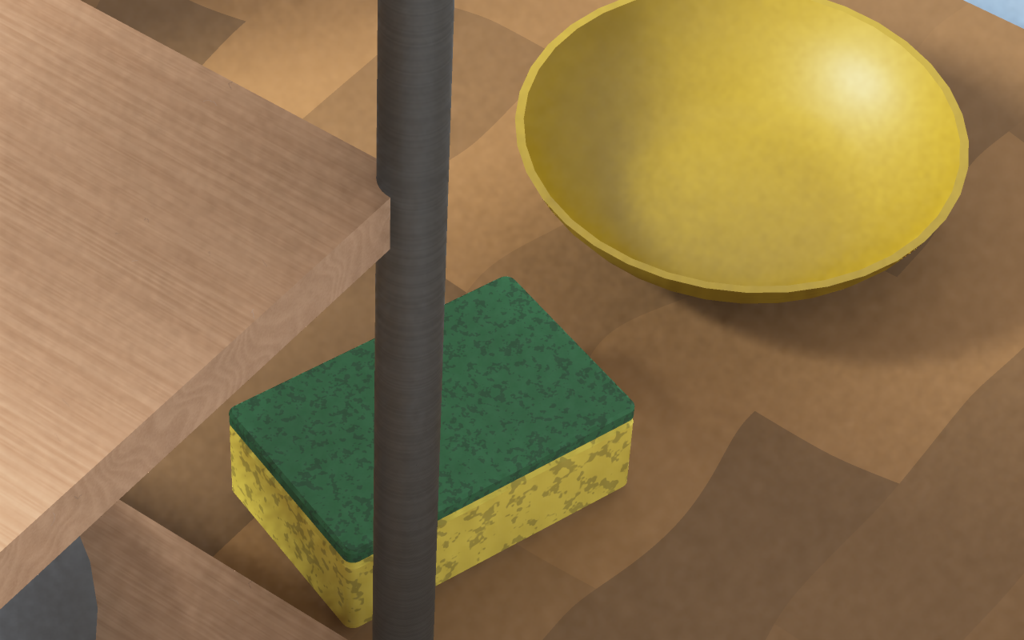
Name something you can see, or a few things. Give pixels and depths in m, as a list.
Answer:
- sponge [497,446]: 0.917 m

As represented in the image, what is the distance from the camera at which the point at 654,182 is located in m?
1.051

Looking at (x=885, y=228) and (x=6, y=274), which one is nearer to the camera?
(x=6, y=274)

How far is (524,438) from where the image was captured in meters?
0.920

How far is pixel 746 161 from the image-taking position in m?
1.060

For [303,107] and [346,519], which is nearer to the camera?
[346,519]

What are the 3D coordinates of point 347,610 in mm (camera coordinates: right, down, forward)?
(-50, 88, 907)

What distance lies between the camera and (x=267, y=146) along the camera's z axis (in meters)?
0.742

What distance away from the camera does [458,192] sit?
1.049m

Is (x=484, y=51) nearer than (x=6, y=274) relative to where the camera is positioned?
No

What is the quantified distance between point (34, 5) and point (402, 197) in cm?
11.9

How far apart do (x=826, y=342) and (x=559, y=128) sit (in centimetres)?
12.2

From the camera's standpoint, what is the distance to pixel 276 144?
742mm

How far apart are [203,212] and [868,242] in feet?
1.179

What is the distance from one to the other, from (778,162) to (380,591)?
0.935 ft

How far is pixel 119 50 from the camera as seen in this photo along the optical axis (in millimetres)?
764

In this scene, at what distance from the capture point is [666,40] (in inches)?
42.36

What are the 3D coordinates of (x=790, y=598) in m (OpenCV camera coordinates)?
(0.086, 0.086, 0.930)
